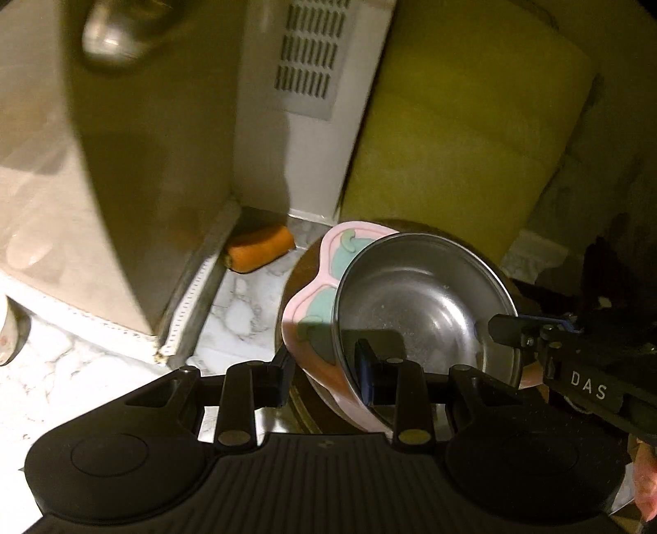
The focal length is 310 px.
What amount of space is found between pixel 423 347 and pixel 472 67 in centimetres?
37.0

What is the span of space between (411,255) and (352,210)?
1.066 feet

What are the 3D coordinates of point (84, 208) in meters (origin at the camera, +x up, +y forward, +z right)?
(0.036, 0.131, -0.135)

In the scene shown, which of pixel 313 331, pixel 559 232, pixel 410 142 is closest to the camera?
pixel 313 331

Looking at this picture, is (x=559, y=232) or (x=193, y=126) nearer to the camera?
(x=193, y=126)

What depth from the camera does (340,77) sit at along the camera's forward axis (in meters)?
0.274

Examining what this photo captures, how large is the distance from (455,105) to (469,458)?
425 mm

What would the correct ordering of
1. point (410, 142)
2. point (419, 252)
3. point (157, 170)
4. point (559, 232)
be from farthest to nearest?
point (559, 232)
point (410, 142)
point (157, 170)
point (419, 252)

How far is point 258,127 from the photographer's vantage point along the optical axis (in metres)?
0.327

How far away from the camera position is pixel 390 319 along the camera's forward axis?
6.53 inches

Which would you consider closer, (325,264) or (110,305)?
(325,264)

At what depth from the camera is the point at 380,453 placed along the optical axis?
55mm

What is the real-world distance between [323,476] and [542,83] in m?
0.500

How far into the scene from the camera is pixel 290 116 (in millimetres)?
314

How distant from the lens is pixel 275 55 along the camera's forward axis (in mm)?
259

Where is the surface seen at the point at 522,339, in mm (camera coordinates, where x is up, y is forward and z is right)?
(-37, 144, 111)

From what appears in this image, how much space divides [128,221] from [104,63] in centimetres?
10.7

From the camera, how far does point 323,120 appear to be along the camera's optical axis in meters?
0.315

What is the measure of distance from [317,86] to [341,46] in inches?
2.07

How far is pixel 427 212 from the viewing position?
1.532 feet

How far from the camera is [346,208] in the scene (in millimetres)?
479

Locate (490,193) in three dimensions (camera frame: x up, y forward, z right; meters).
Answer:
(0.127, 0.429, 0.263)

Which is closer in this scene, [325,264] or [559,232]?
[325,264]
